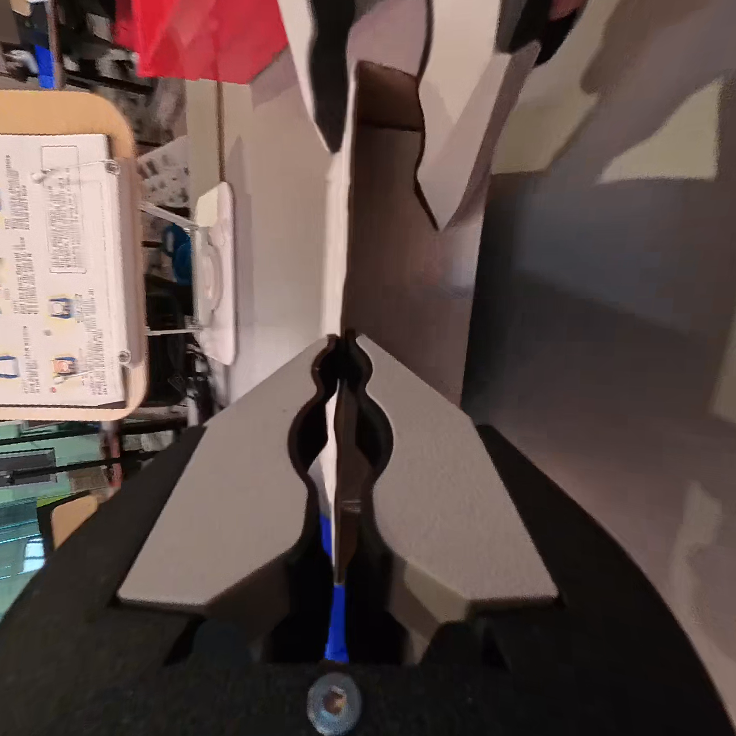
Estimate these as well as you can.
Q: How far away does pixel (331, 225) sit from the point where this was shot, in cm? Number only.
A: 17.6
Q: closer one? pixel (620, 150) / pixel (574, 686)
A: pixel (574, 686)
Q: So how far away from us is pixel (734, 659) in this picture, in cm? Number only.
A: 15.6
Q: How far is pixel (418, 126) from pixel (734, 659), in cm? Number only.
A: 21.0
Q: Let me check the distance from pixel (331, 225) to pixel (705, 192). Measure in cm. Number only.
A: 12.5
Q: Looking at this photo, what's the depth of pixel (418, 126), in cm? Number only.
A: 16.2
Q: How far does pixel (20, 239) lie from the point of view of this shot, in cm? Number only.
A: 46.9
